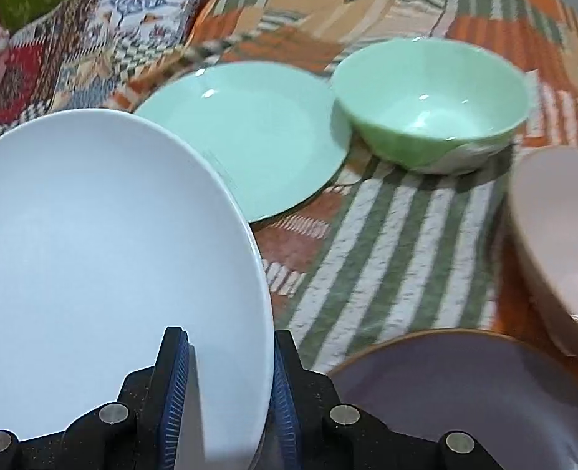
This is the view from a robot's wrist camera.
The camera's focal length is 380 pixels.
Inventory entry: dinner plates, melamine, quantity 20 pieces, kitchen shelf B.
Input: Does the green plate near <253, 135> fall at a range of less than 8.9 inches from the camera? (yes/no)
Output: No.
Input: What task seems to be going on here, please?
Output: The gripper seems to be picking up or placing a large pale plate among other dishes.
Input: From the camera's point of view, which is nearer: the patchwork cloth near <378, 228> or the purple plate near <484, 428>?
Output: purple plate
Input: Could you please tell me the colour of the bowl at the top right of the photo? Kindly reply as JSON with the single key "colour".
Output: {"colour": "green"}
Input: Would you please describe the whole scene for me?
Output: Several plates and bowls in soft colours are set out on a patterned cloth with stripes and patches. A large pale plate fills the left side, close to the camera. Black gripper parts with screws show along the bottom edge.
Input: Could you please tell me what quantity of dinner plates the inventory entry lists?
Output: The entry lists 20 pieces.
